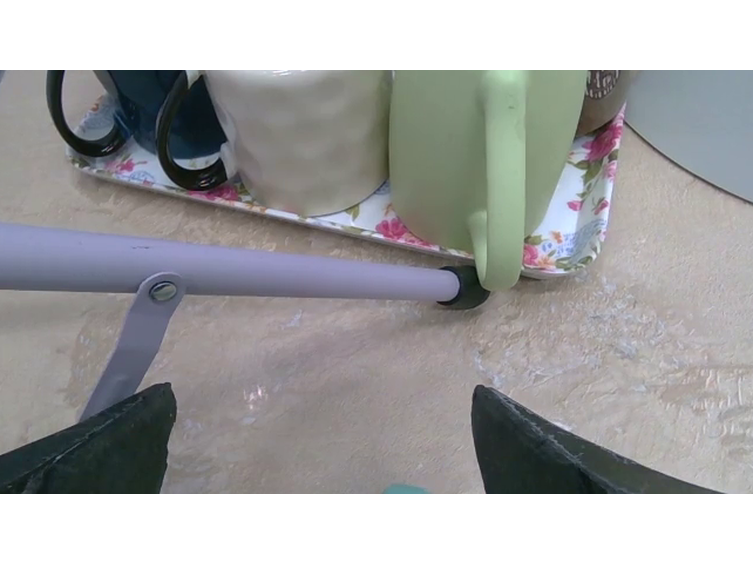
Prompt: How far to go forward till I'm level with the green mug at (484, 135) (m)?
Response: 0.089 m

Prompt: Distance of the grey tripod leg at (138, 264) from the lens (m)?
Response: 0.111 m

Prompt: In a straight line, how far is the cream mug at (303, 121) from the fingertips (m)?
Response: 0.122 m

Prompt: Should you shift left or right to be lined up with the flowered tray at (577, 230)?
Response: right

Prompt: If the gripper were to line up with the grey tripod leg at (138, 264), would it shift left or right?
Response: left

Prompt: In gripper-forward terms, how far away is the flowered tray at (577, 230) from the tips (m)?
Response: 0.111 m

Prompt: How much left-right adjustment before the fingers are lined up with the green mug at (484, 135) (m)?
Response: right: 0.057 m

